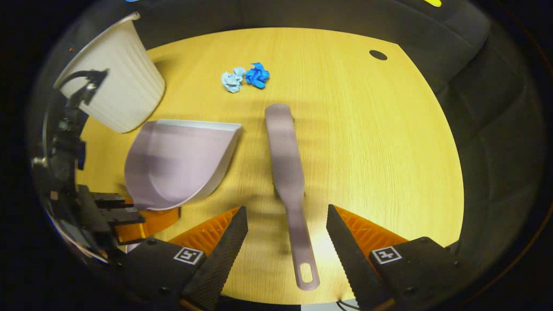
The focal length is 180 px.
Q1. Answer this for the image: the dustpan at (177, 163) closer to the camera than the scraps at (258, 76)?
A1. Yes

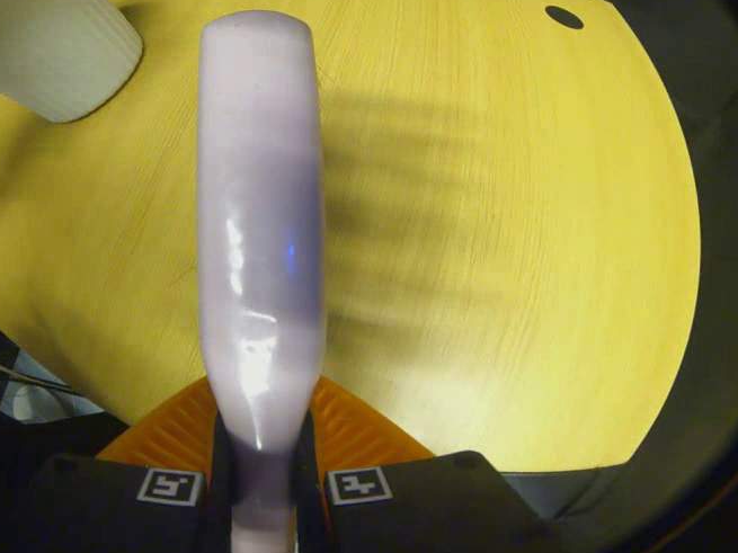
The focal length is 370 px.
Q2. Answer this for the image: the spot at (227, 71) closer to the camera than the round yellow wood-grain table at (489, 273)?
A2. Yes

